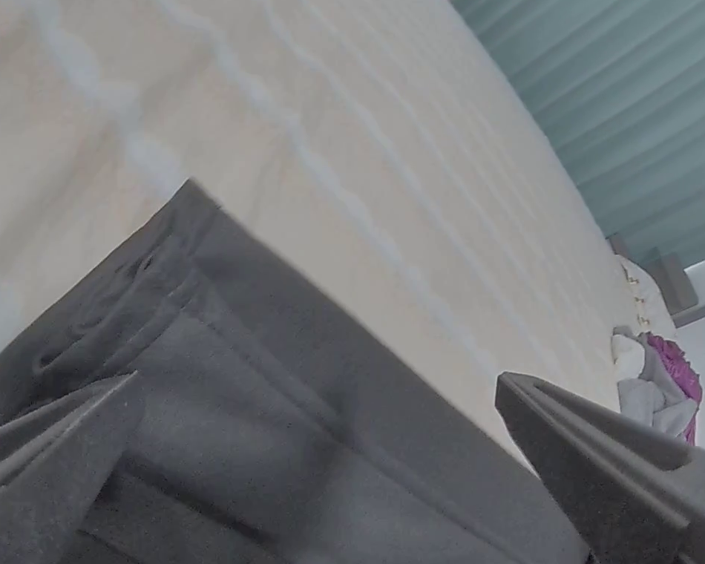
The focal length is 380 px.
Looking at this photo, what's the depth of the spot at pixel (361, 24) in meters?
0.330m
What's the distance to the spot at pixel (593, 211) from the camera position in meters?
1.618m
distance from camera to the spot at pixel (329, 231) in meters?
0.188m
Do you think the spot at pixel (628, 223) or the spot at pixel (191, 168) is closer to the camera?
the spot at pixel (191, 168)
